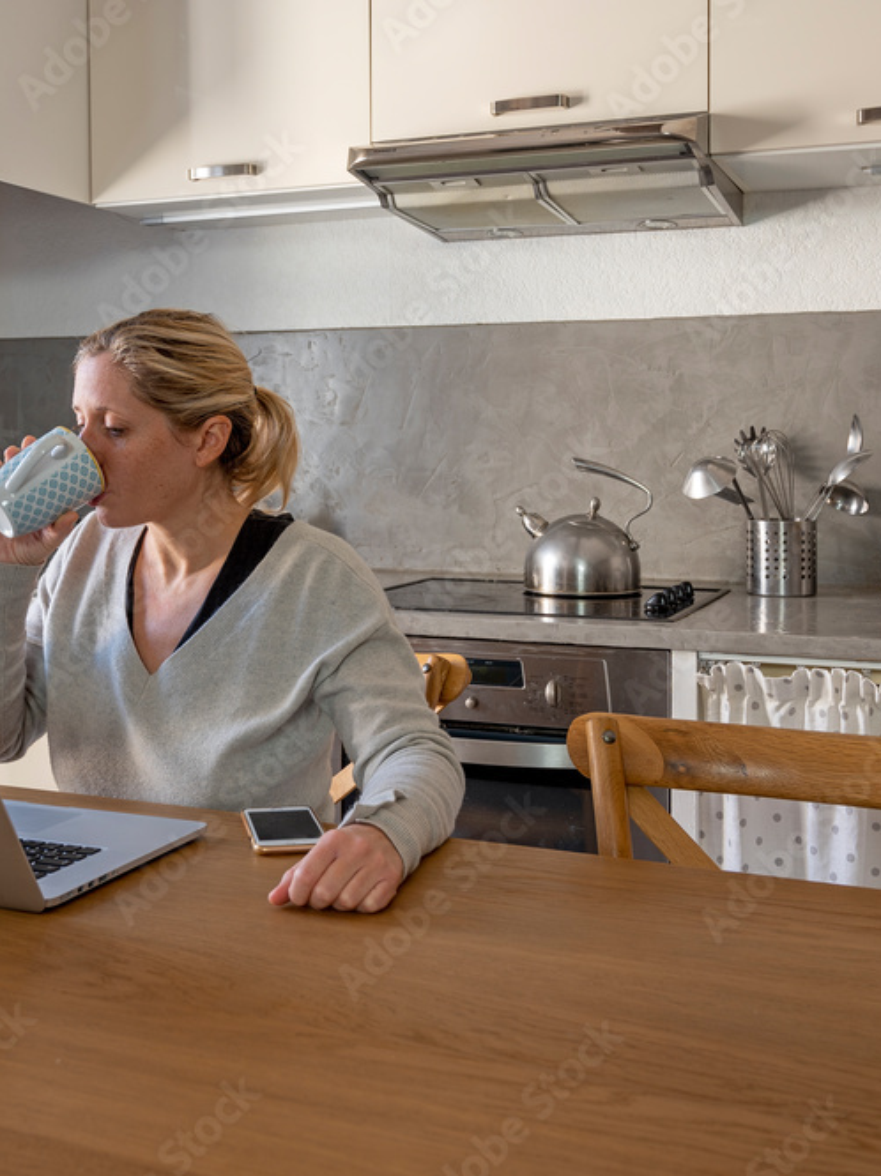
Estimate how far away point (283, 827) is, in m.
1.107
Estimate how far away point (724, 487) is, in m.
2.441
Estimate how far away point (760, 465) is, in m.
2.510
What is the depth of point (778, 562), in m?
2.420
